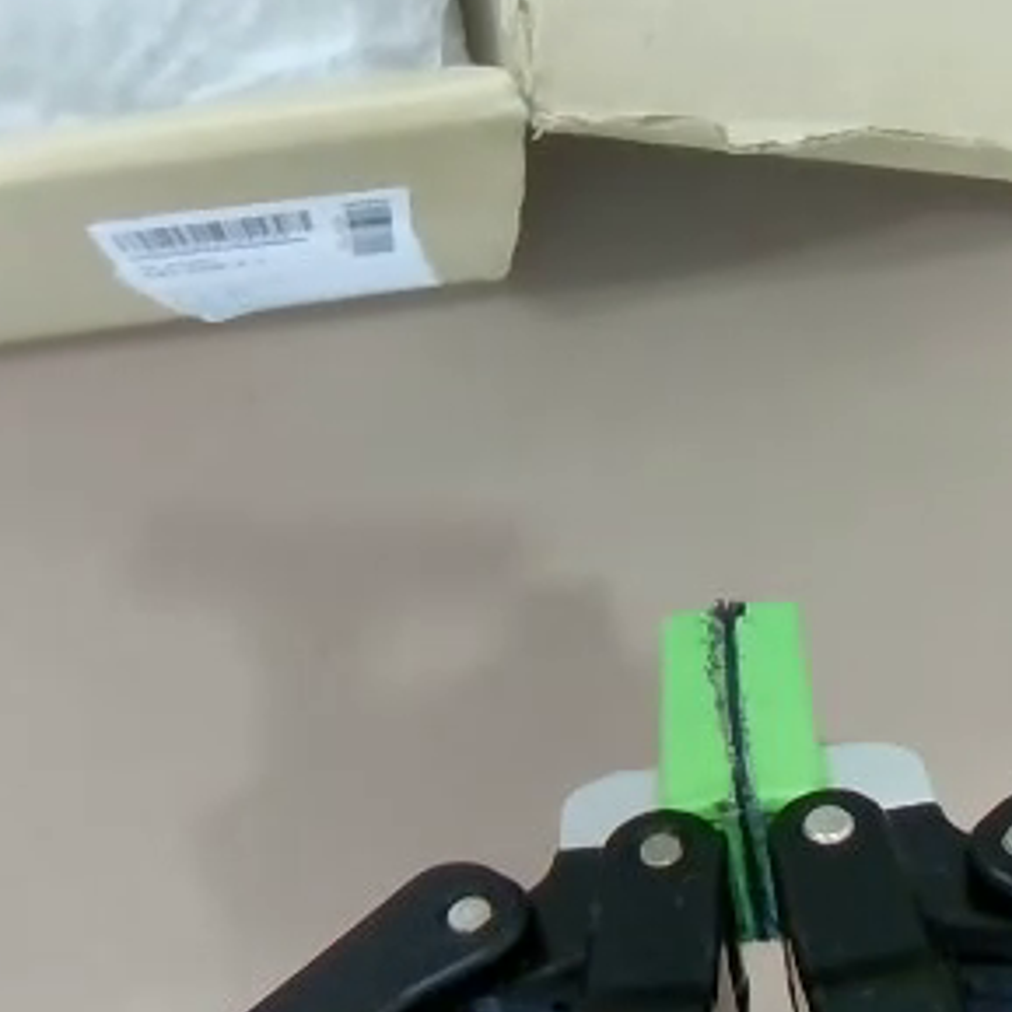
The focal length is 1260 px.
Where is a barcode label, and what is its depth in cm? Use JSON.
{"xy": [253, 246], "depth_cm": 19.8}
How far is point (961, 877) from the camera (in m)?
0.097
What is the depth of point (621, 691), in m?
0.271
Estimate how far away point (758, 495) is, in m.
0.283
